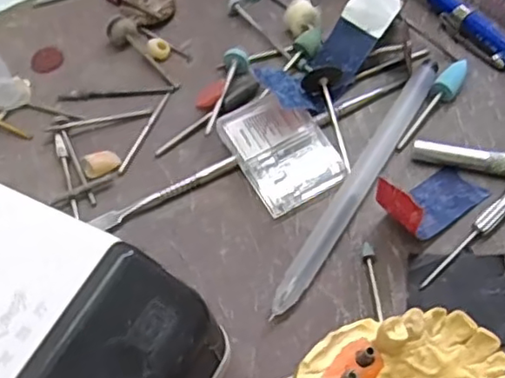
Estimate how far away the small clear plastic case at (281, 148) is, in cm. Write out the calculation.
Endpoints: (252, 102), (314, 200)
Actual size: about 4.5 cm
Apparent size = sqrt((314 - 252)^2 + (200 - 102)^2) = 116 px
Focal length: about 630 px
Depth = focal length * actual size / apparent size = 630 * 4.5 / 116 = 24.4 cm
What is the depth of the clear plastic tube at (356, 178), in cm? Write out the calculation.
Endpoints: (434, 66), (271, 319)
Actual size: about 11.4 cm
Apparent size = sqrt((434 - 271)^2 + (319 - 66)^2) = 301 px
Depth = focal length * actual size / apparent size = 630 * 11.4 / 301 = 23.9 cm
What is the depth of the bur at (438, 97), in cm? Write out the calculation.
Endpoints: (452, 62), (400, 151)
Actual size: about 4.1 cm
Apparent size = sqrt((452 - 400)^2 + (151 - 62)^2) = 103 px
Depth = focal length * actual size / apparent size = 630 * 4.1 / 103 = 25.1 cm
